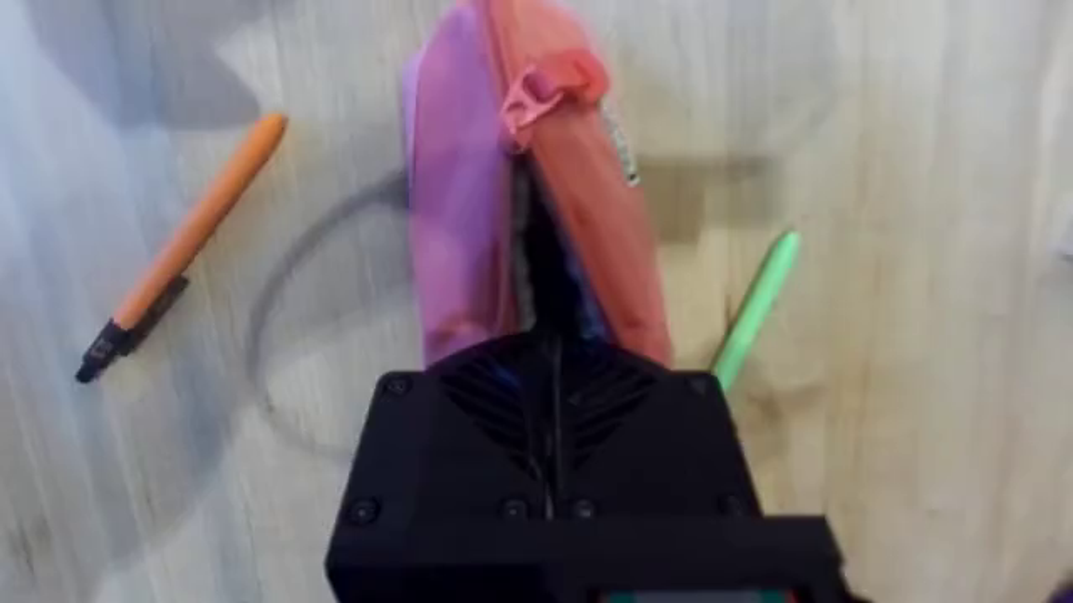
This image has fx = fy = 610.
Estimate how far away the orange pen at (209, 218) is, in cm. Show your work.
Real size ≈ 14.5 cm
Opposite edges: (88, 381), (285, 118)
Size in pixels = sqrt((285 - 88)^2 + (381 - 118)^2) = 329 px
Depth = focal length * real size / size in pixels = 610 * 14.5 / 329 = 26.9 cm
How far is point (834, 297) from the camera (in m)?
0.278
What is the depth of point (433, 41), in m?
0.219
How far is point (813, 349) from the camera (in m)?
0.284
